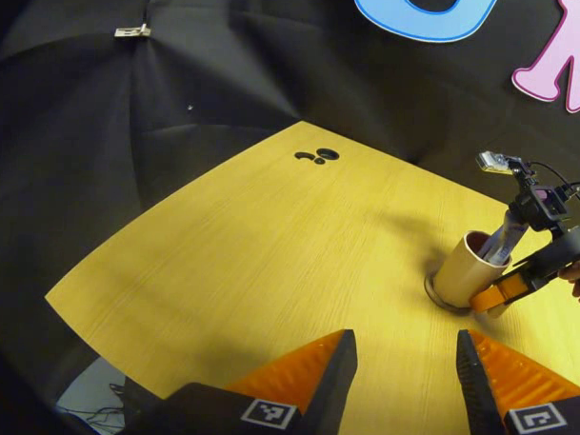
Comparing the point at (498, 115) with the point at (427, 143), the nearer to the camera is the point at (498, 115).
Taking depth into account, the point at (410, 32) and the point at (427, 143) are 30.7 centimeters apart.
The estimated depth of the point at (410, 32) from the camera is 47.4 centimeters.
As the crow flies, the point at (498, 115) to the point at (338, 279) is 52.7 centimeters.
In this photo, of the point at (395, 191) and the point at (493, 256), the more distant one is the point at (395, 191).
Between the point at (197, 311) and the point at (338, 279), the greater distance from the camera belongs to the point at (338, 279).
